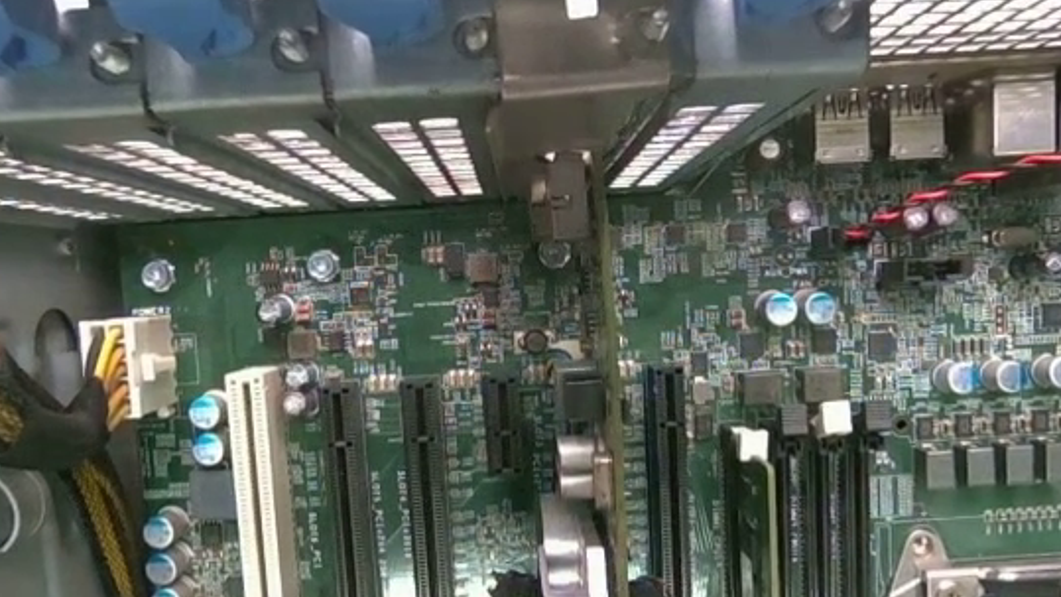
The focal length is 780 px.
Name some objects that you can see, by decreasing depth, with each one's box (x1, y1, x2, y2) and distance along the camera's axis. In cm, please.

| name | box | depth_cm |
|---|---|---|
| silver cylindrical capacitor | [931, 361, 978, 396] | 19.8 |
| silver cylindrical capacitor | [980, 359, 1024, 394] | 19.6 |
| black PCI slot | [482, 374, 526, 475] | 19.6 |
| silver cylindrical capacitor | [793, 288, 837, 327] | 19.5 |
| silver cylindrical capacitor | [142, 506, 191, 550] | 19.5 |
| silver cylindrical capacitor | [144, 542, 195, 587] | 19.5 |
| silver cylindrical capacitor | [754, 290, 799, 327] | 19.4 |
| silver cylindrical capacitor | [187, 390, 226, 431] | 19.1 |
| silver cylindrical capacitor | [256, 294, 297, 327] | 19.1 |
| white power connector | [79, 315, 177, 420] | 18.3 |

